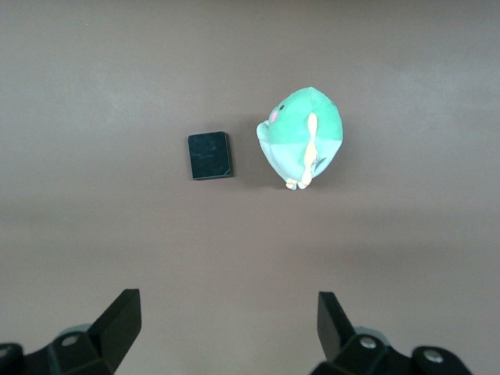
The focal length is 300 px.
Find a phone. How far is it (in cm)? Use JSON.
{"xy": [209, 155], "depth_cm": 56.0}
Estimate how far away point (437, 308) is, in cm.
61.1
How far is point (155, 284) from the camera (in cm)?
61.2
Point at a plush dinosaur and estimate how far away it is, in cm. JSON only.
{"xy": [301, 137], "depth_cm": 38.9}
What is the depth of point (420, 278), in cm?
60.2
